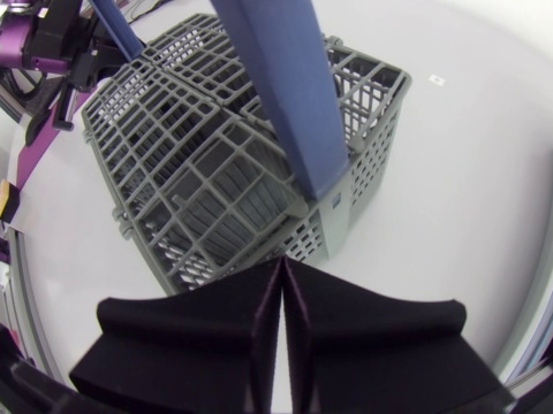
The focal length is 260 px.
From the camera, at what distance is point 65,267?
269 millimetres

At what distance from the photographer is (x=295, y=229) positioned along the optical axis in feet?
0.372

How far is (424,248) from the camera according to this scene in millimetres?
183

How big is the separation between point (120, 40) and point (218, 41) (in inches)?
3.87

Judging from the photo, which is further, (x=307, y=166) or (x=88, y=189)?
(x=88, y=189)

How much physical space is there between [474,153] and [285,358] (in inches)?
9.92

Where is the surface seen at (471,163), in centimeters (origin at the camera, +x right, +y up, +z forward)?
(18.6, 3.9, 19.7)

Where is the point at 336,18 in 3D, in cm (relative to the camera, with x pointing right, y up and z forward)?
(9.6, 30.5, 33.7)

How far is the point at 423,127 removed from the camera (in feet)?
0.738

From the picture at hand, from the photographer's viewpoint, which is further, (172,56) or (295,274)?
(172,56)

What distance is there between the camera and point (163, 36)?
18.5cm

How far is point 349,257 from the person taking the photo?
0.197 m

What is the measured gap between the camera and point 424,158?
21.2 centimetres

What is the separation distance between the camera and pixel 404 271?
0.181 m

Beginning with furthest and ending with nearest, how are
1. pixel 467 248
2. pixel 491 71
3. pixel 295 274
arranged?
1. pixel 491 71
2. pixel 467 248
3. pixel 295 274

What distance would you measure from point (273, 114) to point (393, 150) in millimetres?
184

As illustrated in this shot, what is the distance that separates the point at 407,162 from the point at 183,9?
69.7cm

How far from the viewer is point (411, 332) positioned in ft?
0.120

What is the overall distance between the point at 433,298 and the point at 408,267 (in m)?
0.034

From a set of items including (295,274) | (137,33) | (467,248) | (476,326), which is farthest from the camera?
(137,33)

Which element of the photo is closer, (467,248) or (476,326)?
(476,326)

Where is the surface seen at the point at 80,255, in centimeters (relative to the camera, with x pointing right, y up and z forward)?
(-25.7, -6.7, 26.8)

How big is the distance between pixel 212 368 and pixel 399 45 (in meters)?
0.392
